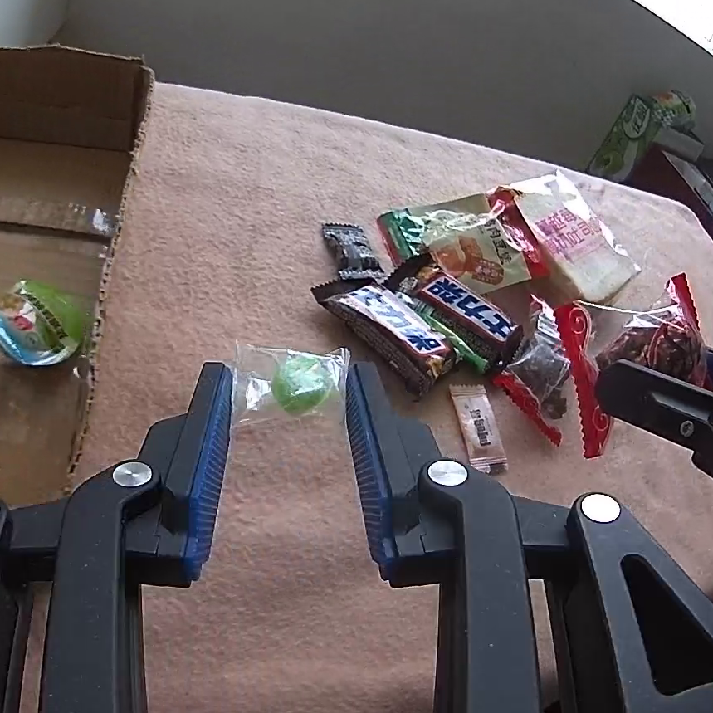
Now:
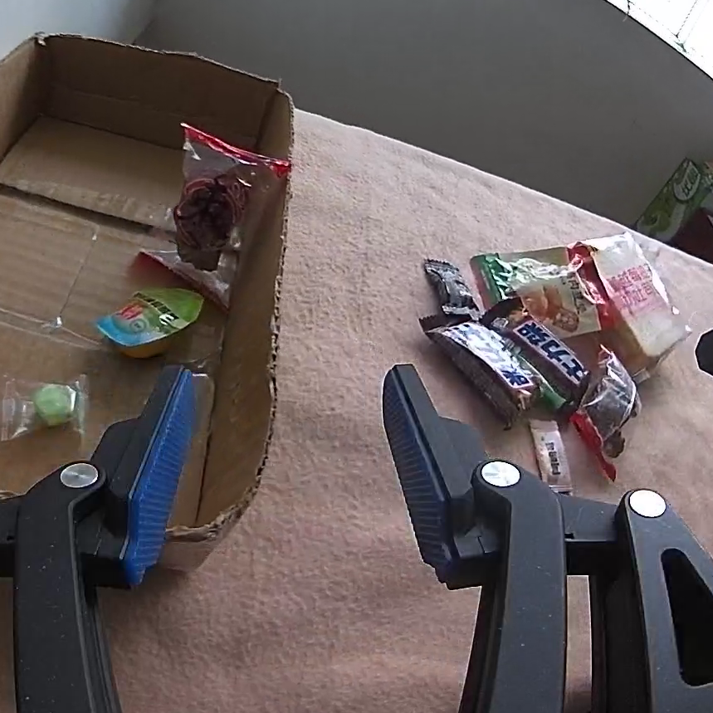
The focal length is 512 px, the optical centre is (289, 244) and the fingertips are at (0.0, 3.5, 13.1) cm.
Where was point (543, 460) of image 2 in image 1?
[468, 431]
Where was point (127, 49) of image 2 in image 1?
out of view
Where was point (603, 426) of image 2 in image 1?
[537, 386]
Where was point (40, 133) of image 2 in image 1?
out of view
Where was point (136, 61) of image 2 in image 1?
[5, 61]
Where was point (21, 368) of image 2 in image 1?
out of view
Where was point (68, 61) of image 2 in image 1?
out of view
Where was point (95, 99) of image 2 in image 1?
out of view
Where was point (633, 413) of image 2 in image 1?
[573, 368]
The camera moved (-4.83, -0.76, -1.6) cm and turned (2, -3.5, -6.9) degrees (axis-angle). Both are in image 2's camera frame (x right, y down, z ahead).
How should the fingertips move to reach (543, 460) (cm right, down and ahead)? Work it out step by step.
Match in image 1: (468, 431)
Lens distortion: too large to triangulate
Estimated depth ≈ 23.2 cm
Right of the camera ≈ 13.6 cm
Down from the camera ≈ 11.6 cm
Offset = (right, down, depth) - fingertips = (13.6, 11.6, 23.2) - (0.0, 3.5, 13.1) = (13.6, 8.1, 10.1) cm
Would closing now pinch that exact spot? no
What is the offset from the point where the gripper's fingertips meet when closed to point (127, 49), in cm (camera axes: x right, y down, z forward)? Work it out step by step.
Match in image 1: out of view, so can't triangulate
Estimated depth ≈ 28.6 cm
Right of the camera ≈ -9.9 cm
Down from the camera ≈ -12.0 cm
Offset = (right, down, depth) - fingertips = (-9.9, -12.0, 28.6) - (0.0, 3.5, 13.1) = (-9.9, -15.5, 15.5) cm
Would closing now pinch that exact spot? no
